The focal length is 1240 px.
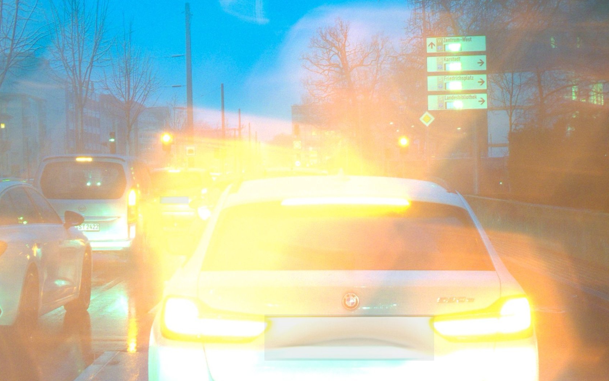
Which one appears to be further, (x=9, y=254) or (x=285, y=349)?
(x=9, y=254)

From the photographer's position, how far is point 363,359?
5158mm

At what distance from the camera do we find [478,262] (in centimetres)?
518

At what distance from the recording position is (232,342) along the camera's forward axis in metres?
5.20

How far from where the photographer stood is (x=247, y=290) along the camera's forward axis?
5205mm

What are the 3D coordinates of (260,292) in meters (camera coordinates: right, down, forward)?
(-0.18, 0.42, 5.21)

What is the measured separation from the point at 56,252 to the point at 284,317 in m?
6.60

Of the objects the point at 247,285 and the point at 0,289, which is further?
the point at 0,289

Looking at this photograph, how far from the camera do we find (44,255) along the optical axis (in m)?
10.8

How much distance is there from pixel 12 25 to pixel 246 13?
67.7 feet

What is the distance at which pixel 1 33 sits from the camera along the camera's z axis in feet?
82.5

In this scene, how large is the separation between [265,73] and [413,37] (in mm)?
39638

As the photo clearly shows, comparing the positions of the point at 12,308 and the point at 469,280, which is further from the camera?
the point at 12,308

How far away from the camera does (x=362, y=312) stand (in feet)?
16.8

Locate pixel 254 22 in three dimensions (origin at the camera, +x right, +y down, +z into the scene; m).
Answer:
(-0.21, -0.71, 5.28)

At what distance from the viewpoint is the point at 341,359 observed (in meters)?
5.16

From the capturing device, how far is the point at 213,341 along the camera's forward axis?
520cm

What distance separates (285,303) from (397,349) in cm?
50

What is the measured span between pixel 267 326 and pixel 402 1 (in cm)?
3222

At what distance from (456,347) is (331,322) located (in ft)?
1.74

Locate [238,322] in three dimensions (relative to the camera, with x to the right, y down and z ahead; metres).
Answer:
(-0.27, 0.55, 5.16)
